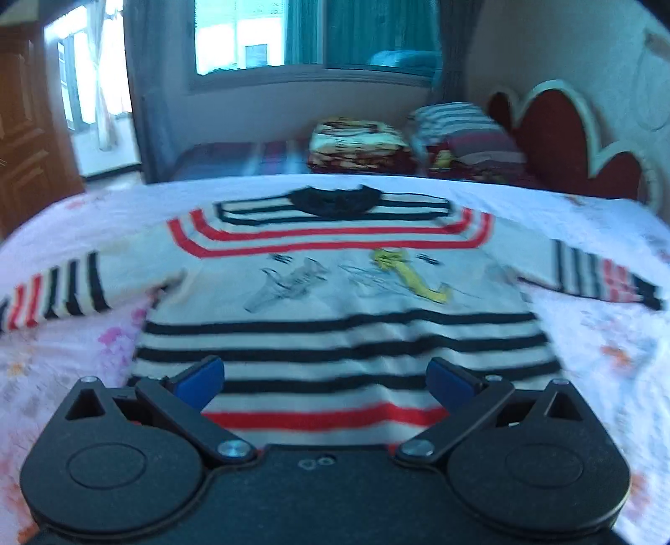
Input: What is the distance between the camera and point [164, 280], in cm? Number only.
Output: 34.3
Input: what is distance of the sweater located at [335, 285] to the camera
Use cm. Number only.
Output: 35.8
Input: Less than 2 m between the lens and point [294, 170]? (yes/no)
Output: yes
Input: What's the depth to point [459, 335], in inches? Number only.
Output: 11.7
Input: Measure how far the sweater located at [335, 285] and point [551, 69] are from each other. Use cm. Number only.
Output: 192.6
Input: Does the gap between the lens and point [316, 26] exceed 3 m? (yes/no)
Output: no
